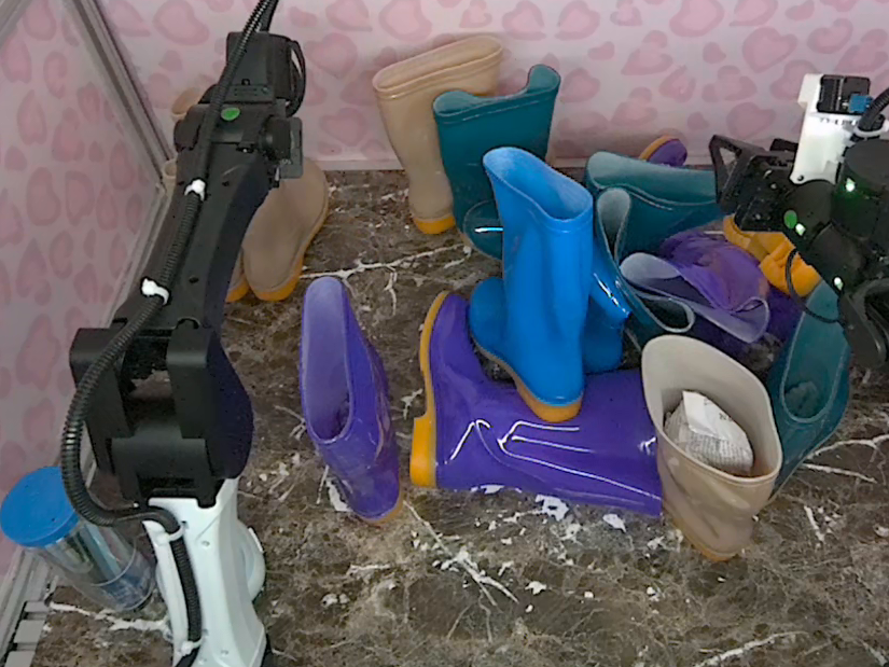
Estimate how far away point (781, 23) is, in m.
1.09
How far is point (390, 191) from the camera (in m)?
1.21
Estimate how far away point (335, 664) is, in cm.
79.8
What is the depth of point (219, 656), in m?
0.63
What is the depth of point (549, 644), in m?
0.81
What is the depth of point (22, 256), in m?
0.94
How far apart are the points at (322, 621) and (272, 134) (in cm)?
50.2
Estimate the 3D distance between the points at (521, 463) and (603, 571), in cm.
14.1
